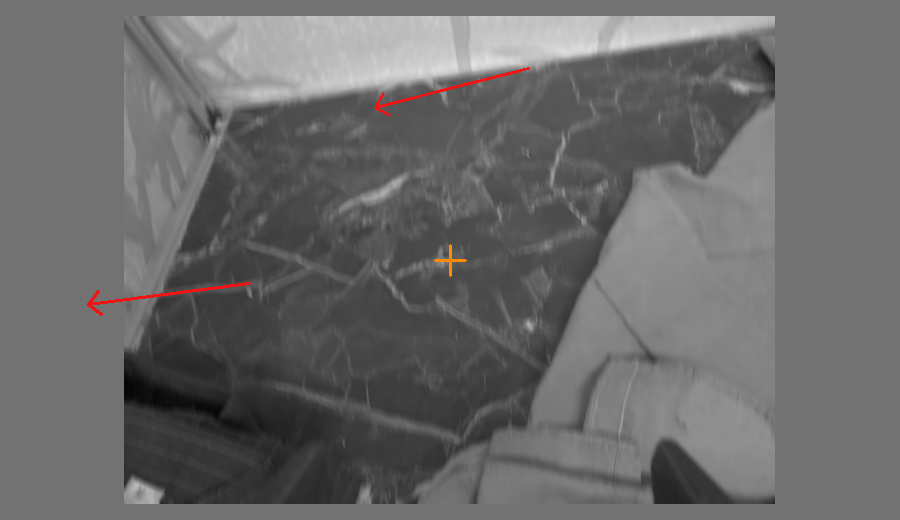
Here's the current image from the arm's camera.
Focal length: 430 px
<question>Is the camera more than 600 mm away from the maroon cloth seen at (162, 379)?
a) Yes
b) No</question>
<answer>b</answer>
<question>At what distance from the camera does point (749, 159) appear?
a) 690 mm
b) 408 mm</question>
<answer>b</answer>
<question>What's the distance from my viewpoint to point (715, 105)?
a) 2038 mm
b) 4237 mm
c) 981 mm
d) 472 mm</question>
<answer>d</answer>
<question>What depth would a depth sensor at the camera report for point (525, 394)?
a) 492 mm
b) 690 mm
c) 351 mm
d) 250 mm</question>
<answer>c</answer>
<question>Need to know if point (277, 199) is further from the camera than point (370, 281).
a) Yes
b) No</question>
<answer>a</answer>
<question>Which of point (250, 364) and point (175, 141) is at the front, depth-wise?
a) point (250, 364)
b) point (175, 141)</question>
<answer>a</answer>
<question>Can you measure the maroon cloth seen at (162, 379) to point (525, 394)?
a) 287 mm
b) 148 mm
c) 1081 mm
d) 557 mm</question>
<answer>a</answer>
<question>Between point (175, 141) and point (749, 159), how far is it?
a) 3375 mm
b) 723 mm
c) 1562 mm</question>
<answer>b</answer>
